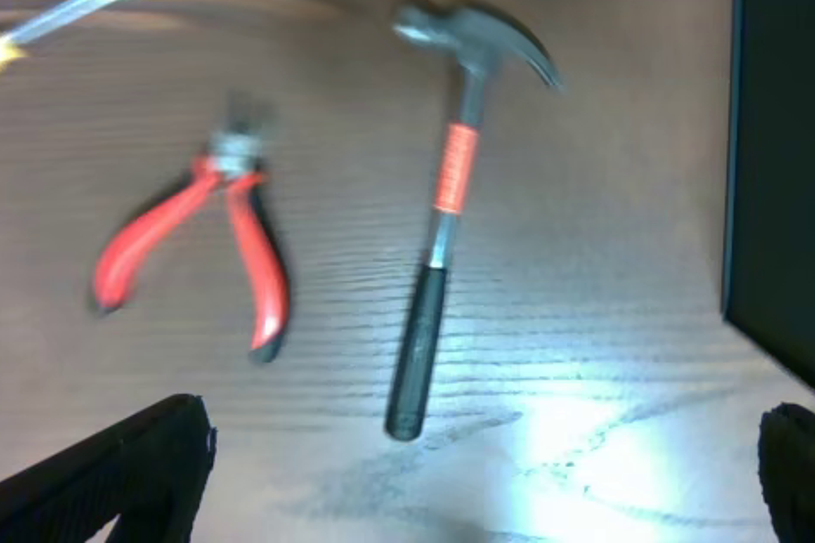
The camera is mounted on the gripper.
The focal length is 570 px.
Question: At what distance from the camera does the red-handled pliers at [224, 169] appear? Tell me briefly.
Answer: The red-handled pliers at [224, 169] sit 8.9 inches from the camera.

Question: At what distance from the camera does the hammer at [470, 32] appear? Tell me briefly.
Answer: The hammer at [470, 32] sits 8.7 inches from the camera.

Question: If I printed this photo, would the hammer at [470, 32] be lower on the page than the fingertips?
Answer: No.

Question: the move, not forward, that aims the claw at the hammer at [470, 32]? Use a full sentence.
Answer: To face the hammer at [470, 32] head-on, the hand should translate 0.3 inches to the left and 1.8 inches up.

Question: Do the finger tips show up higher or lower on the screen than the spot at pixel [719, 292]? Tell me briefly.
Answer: In the photo, the finger tips appear lower than the spot at pixel [719, 292].

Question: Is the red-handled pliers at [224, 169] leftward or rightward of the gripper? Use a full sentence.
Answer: Relative to the gripper, the red-handled pliers at [224, 169] are on the left.

